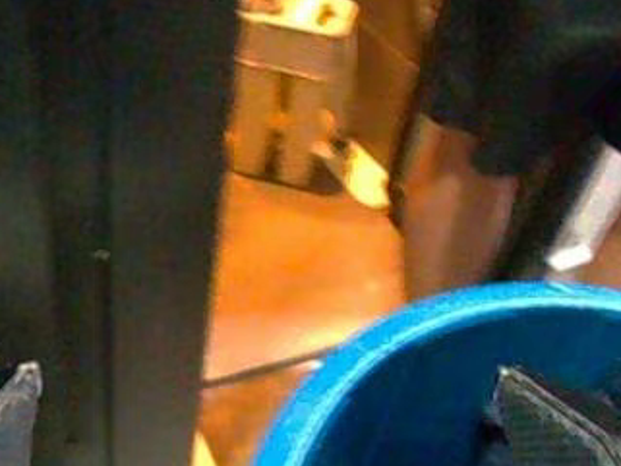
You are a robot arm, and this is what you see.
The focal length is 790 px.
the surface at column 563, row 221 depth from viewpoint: 36.8 in
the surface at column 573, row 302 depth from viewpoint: 12.6 in
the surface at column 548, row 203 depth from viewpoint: 36.7 in
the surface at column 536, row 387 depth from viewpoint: 4.4 in
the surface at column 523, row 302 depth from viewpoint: 12.5 in
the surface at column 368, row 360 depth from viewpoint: 11.0 in
